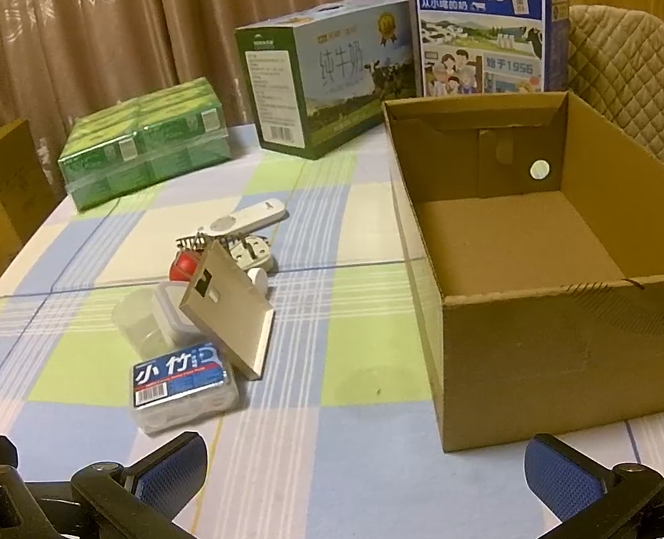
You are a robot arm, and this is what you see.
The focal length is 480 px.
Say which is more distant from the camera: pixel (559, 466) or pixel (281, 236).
Pixel (281, 236).
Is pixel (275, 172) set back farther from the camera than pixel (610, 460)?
Yes.
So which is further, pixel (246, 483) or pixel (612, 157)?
Pixel (612, 157).
